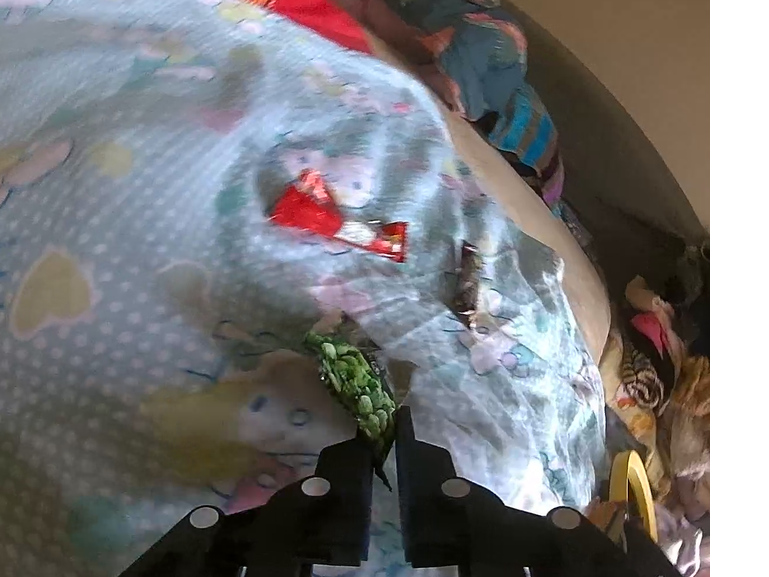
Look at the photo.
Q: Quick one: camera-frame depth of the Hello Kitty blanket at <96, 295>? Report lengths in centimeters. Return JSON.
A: {"answer_cm": 9.0}
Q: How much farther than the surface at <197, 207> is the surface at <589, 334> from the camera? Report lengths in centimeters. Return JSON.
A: {"answer_cm": 42.9}
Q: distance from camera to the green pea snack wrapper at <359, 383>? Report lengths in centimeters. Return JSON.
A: {"answer_cm": 9.7}
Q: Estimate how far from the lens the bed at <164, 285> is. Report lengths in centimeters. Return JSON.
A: {"answer_cm": 11.6}
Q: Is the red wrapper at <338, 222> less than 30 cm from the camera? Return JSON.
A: {"answer": true}
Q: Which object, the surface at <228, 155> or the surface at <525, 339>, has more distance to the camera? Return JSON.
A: {"answer": "surface at <525, 339>"}
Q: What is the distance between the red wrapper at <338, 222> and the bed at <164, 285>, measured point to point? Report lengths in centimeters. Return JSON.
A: {"answer_cm": 10.1}
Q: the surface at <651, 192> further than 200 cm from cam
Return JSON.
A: {"answer": false}
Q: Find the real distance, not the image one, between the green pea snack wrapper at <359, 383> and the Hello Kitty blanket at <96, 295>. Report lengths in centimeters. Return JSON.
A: {"answer_cm": 8.6}
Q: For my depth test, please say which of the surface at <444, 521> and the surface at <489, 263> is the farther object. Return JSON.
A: {"answer": "surface at <489, 263>"}
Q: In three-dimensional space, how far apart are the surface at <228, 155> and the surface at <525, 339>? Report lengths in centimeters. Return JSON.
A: {"answer_cm": 27.8}
